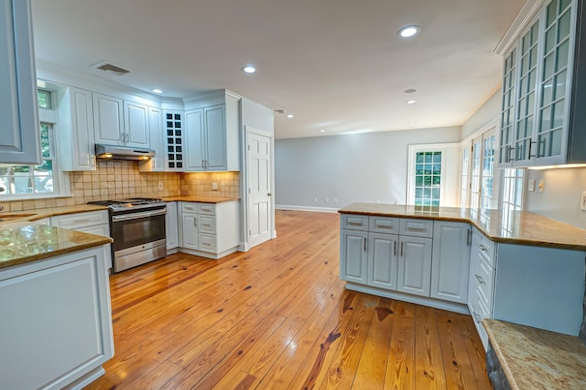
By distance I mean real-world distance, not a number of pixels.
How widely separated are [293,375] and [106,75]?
3704 mm

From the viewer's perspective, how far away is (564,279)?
59.9 inches

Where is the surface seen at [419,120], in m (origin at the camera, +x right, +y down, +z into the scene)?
(2.82, -1.66, 5.70)

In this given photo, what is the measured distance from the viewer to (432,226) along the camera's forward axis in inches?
92.5

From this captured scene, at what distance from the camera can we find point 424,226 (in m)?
2.38

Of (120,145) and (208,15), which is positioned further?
(120,145)

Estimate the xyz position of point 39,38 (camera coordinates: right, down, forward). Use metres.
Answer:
(-2.22, -1.37, 2.16)

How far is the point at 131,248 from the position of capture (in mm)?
3291

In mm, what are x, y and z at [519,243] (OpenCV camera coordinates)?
(1409, 300, 1606)

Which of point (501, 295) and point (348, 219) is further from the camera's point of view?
point (348, 219)

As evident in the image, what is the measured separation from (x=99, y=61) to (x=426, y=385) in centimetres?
398

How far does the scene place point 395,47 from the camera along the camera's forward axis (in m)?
2.42

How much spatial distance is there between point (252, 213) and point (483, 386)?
337 centimetres

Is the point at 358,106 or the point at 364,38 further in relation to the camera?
the point at 358,106

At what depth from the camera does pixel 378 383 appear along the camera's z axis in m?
1.56

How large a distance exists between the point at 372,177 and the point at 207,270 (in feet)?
18.0

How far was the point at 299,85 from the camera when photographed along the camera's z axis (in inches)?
135

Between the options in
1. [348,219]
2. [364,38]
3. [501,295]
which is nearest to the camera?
[501,295]

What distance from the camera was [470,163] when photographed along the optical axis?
210 inches

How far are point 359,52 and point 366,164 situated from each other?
16.7ft

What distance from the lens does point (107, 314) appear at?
158 centimetres

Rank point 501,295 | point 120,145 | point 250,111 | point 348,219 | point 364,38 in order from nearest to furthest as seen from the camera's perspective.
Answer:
point 501,295
point 364,38
point 348,219
point 120,145
point 250,111

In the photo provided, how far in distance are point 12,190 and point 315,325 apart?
362 cm
